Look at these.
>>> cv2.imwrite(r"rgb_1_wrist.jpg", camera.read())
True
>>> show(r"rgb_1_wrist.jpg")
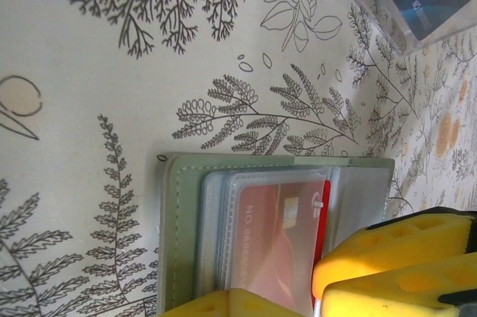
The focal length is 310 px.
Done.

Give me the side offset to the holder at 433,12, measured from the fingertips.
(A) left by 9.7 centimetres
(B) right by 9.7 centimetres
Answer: (B)
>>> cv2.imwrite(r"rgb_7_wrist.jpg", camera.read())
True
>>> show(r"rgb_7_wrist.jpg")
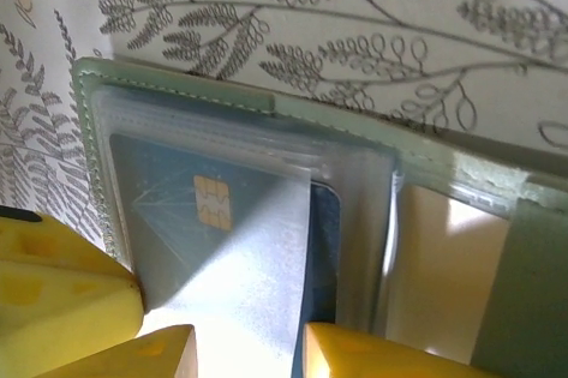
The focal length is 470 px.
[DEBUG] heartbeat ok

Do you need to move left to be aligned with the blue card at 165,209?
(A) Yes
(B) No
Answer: (A)
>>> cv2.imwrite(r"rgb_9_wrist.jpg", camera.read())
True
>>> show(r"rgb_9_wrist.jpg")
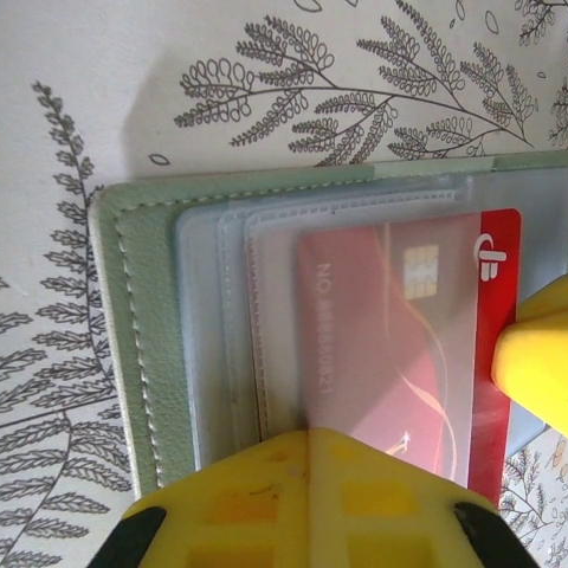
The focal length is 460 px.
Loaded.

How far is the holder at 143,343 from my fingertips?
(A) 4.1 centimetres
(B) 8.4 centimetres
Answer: (A)
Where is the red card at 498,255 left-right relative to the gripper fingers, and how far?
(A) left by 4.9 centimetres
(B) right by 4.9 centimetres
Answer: (B)
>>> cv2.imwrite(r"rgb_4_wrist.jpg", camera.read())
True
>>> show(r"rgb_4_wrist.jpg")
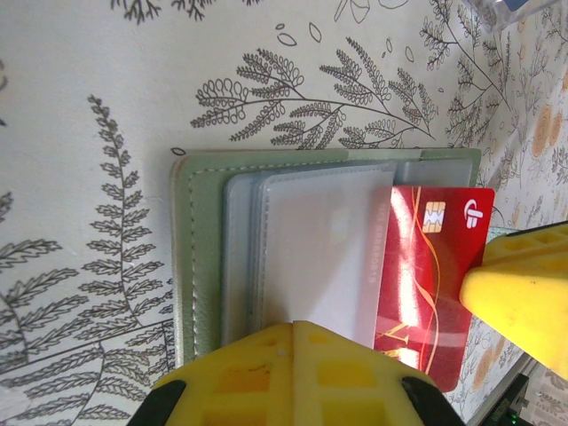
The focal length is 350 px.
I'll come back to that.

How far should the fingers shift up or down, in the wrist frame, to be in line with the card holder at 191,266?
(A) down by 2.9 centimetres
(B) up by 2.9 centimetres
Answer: (B)
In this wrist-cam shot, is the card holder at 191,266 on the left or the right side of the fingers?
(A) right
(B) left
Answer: (B)
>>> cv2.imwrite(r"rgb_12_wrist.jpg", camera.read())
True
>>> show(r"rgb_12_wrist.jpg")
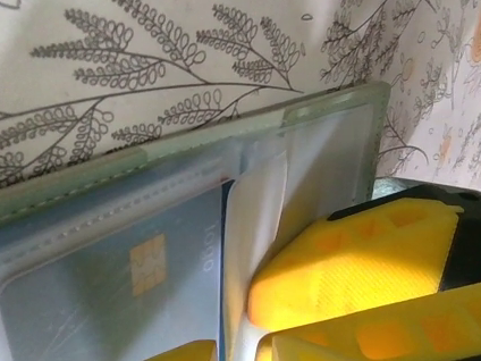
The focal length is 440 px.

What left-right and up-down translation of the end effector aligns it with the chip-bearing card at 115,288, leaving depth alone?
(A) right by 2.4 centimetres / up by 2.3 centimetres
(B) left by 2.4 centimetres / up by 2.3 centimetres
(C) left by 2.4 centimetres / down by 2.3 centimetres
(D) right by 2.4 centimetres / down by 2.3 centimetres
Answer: (B)
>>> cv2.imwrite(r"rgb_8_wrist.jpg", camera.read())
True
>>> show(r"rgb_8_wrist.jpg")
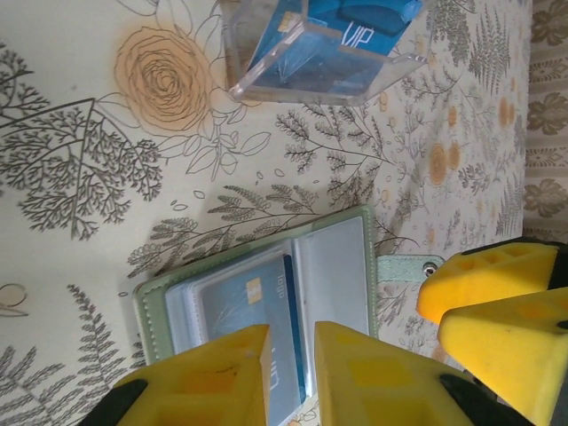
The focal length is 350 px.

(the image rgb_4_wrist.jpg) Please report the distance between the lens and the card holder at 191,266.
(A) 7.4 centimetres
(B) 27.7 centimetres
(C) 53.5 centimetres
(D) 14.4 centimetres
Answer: (A)
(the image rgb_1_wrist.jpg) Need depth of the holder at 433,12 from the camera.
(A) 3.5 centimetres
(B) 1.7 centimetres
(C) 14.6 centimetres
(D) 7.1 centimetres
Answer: (C)
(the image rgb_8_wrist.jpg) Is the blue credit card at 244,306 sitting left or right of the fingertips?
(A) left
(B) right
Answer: (A)
